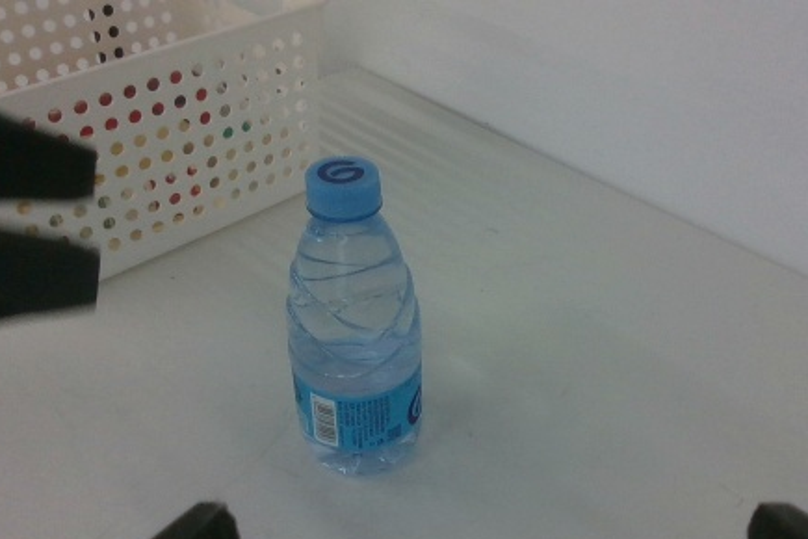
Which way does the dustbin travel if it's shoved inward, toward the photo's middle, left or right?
Right.
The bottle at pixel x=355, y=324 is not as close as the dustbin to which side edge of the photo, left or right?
Left.
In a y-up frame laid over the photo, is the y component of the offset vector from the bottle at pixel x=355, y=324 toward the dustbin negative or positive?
Positive.
